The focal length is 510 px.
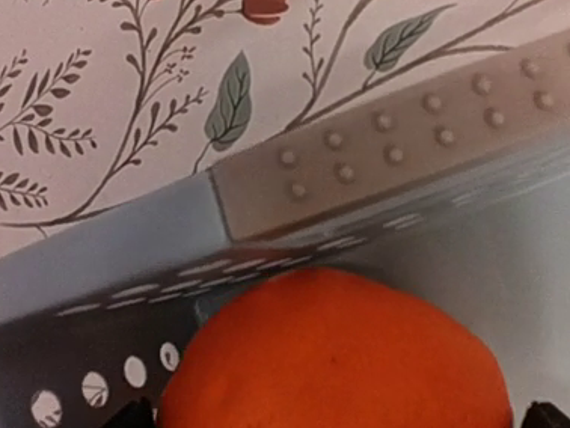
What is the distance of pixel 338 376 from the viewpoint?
8.2 cm

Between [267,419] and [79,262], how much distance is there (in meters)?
0.039

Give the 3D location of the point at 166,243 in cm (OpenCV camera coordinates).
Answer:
(-1.6, 0.4, 7.0)

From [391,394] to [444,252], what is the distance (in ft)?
0.208

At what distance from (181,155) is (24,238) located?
79 mm

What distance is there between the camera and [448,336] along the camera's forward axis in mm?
92

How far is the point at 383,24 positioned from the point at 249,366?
0.106 metres

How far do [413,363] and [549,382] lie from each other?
7.0 centimetres

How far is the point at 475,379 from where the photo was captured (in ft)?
0.285

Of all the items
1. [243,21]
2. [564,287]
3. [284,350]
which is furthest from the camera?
[243,21]

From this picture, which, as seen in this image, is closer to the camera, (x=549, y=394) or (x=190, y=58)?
(x=549, y=394)

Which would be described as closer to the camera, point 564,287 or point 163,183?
point 564,287

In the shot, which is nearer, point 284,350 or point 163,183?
point 284,350

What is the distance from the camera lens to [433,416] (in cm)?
7.9

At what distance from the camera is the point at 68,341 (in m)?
0.100

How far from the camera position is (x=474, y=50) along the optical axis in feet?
0.445

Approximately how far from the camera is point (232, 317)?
0.313 ft

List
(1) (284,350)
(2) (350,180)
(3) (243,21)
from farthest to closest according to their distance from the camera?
(3) (243,21)
(1) (284,350)
(2) (350,180)

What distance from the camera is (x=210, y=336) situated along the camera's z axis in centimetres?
9.5

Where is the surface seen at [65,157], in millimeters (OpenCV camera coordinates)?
(-82, -20, 179)

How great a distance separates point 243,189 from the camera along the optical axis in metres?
0.066

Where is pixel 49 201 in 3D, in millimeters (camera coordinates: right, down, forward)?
(-90, -4, 182)

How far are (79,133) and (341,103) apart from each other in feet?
0.318
